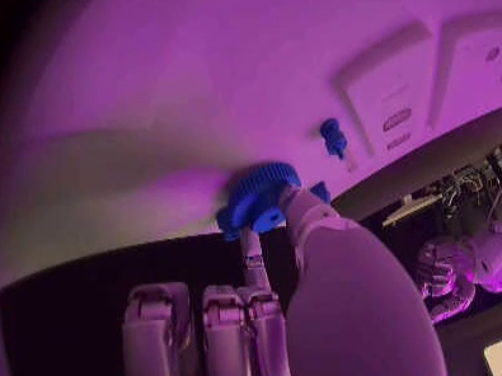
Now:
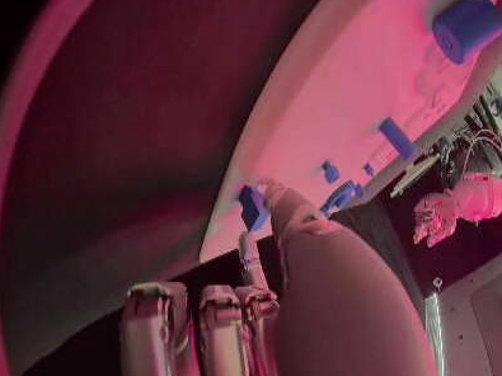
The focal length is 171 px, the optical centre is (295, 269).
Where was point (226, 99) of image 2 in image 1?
out of view
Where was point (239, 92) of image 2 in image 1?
out of view
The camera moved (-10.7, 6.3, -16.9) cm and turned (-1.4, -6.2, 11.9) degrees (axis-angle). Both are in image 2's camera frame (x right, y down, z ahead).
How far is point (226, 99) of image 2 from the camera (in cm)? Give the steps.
Same point in image 1: out of view, so can't triangulate
Depth by eye ≈ 6.2 cm
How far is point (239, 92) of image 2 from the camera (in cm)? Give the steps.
Same point in image 1: out of view, so can't triangulate
Depth by eye ≈ 6.3 cm
